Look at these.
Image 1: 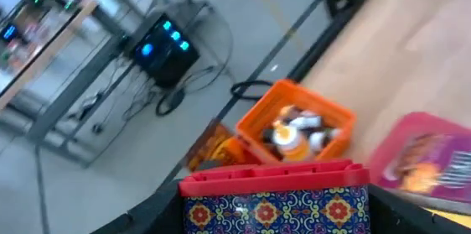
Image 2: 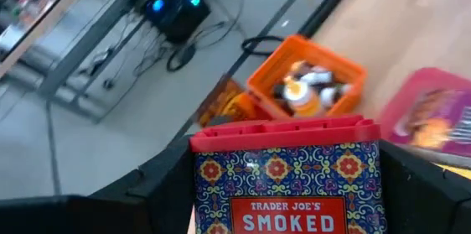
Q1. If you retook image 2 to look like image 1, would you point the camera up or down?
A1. up

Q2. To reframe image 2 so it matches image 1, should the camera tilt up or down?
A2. up

